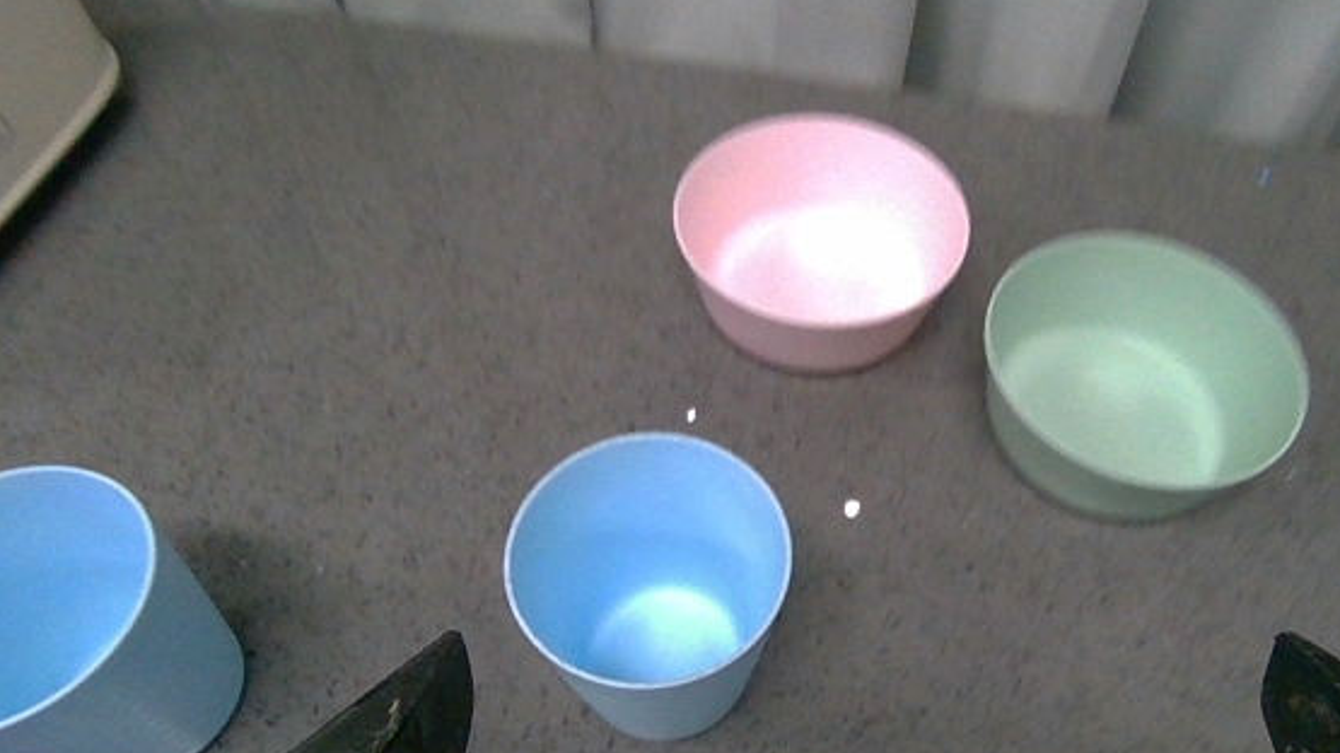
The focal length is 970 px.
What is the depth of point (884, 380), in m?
0.39
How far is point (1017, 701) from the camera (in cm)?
31.9
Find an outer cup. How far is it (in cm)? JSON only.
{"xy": [119, 655], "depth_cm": 23.4}
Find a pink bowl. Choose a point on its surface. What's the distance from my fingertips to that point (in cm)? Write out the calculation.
Where the fingertips would meet: pixel (847, 659), depth ≈ 10.0 cm
Pink bowl: pixel (822, 225), depth ≈ 43.5 cm
Forward = object depth - fingertip depth = 43.5 - 10.0 = 33.5 cm
Right of the fingertips ≈ 1.5 cm
Down from the fingertips ≈ -12.1 cm
Distance = √(forward² + right² + down²) = √(33.5² + 1.5² + (-12.1)²) = 35.6 cm
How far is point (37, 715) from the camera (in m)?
0.22
